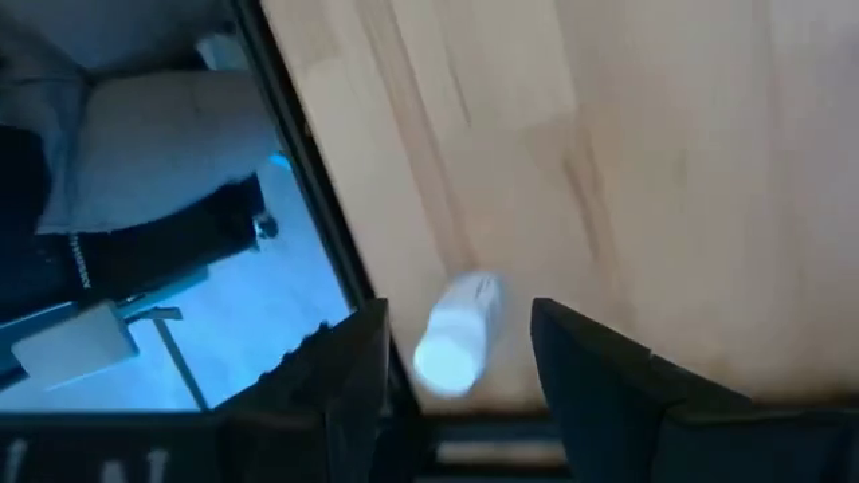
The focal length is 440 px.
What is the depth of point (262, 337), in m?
1.611
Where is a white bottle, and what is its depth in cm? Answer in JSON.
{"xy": [457, 340], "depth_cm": 25.3}
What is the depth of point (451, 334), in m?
0.257
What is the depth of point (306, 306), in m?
1.462
